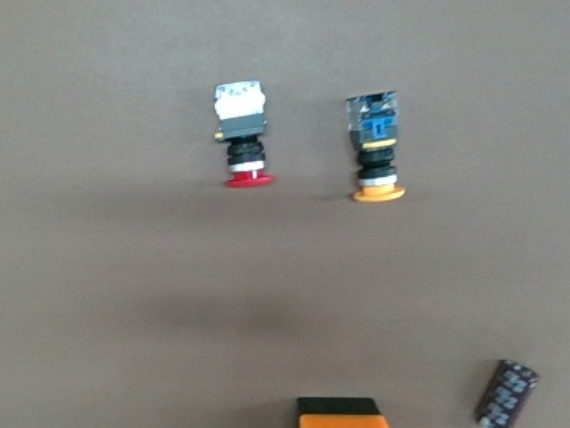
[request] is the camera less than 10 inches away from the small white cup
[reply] not in the image
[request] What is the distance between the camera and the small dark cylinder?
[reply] 19.4 inches
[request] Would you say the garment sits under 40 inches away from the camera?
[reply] not in frame
